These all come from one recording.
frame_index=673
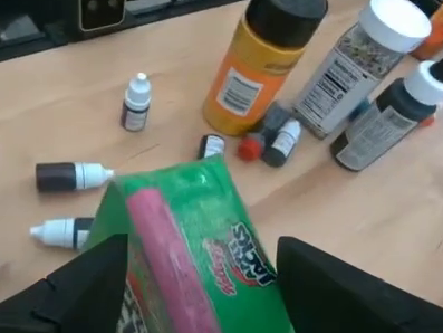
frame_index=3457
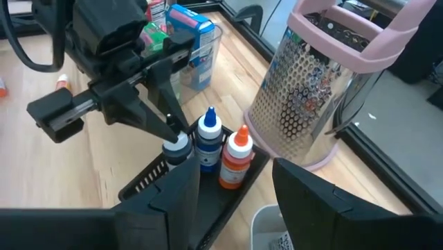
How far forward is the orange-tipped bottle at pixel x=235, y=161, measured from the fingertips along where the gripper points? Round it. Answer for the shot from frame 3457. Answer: Something like 13 centimetres.
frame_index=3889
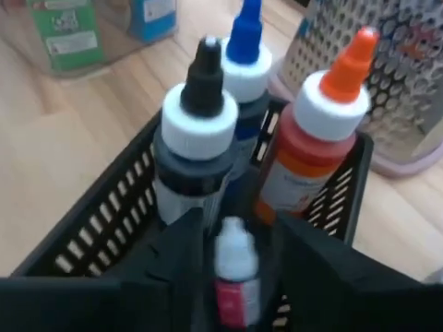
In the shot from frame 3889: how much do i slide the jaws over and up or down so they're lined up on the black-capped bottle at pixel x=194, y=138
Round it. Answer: Move the gripper 2 centimetres to the left and 3 centimetres up.
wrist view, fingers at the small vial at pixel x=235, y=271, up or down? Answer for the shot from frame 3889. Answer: Down, toward the small vial at pixel x=235, y=271.
